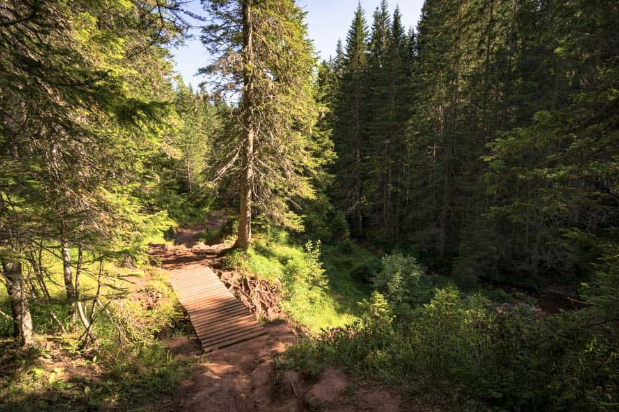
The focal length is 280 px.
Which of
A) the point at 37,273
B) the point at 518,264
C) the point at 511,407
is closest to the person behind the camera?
the point at 511,407

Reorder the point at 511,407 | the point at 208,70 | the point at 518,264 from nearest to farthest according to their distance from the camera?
the point at 511,407
the point at 208,70
the point at 518,264

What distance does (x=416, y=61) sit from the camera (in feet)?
89.7

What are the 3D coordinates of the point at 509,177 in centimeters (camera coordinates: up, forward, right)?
(63, 607, 445)

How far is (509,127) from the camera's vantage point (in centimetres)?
2040

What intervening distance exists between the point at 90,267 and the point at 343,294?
1214 cm

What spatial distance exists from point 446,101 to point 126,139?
22.4 metres

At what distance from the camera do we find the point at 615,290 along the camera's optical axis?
219 inches

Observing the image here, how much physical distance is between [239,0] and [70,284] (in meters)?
12.3

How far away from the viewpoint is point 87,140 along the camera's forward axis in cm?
647

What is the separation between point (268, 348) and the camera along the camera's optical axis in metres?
8.48

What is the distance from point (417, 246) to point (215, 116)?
19.4 meters

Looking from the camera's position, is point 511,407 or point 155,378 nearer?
point 511,407

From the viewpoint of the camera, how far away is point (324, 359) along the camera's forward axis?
23.3 ft

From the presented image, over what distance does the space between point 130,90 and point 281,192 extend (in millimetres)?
8327

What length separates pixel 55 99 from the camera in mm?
4964

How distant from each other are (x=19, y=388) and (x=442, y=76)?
88.7 feet

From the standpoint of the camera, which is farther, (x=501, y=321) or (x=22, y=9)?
(x=501, y=321)

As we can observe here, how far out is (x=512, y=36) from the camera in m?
19.3

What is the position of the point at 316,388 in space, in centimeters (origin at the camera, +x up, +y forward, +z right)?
(-403, 608, 16)

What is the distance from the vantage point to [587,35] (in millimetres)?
5253

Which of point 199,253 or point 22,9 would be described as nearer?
point 22,9

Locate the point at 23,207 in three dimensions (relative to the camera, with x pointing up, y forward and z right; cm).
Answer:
(-5, 575, -562)
